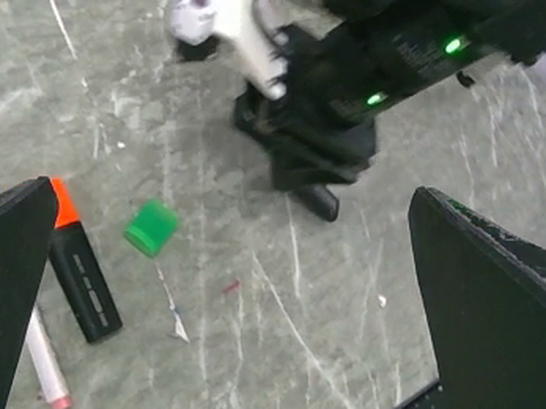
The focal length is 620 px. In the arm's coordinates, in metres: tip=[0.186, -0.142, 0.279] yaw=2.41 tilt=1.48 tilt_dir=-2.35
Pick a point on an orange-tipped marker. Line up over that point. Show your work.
Orange-tipped marker: pixel (71, 254)
Going straight down, the gripper lands at: (14, 384)
Error right in the image ≈ 0.014 m
Error up in the image ≈ 0.076 m
Image right, in the arm's axes = (cos(yaw), sin(yaw)) = (cos(2.41), sin(2.41)) = (-0.744, 0.668)
Image up, in the arm's axes = (-sin(yaw), cos(yaw)) = (-0.668, -0.744)
Move = error right * image right + error up * image up = 0.014 * (-0.744, 0.668) + 0.076 * (-0.668, -0.744) = (-0.061, -0.047) m
Target = tip + move = (0.186, -0.142) + (-0.061, -0.047) = (0.125, -0.189) m
Length of the move = sqrt((-0.061)^2 + (-0.047)^2) = 0.077 m
Lined up already (within 0.02 m)? 0.077 >= 0.02, so no
